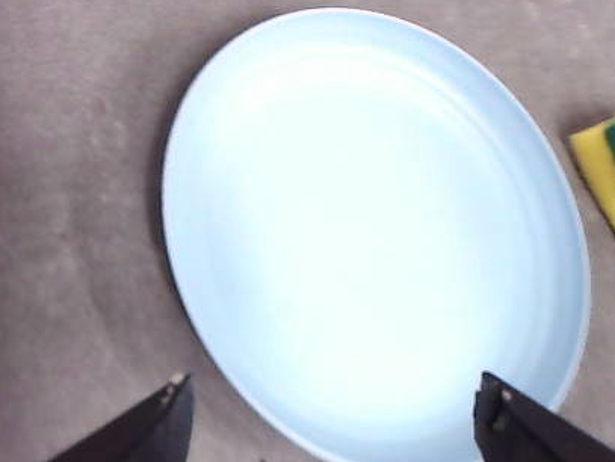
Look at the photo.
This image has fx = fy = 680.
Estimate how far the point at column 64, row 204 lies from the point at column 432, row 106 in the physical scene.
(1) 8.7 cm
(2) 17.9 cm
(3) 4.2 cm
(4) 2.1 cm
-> 2
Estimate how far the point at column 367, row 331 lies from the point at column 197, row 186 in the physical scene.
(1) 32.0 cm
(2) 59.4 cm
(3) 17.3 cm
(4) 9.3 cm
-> 4
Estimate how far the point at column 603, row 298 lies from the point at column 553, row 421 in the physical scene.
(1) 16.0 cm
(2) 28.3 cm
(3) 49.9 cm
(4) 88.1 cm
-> 2
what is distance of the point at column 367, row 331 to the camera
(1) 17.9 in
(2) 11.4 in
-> 2
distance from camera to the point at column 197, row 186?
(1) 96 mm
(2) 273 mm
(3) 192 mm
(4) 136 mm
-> 2
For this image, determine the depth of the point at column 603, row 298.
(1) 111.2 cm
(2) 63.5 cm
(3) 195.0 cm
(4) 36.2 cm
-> 4
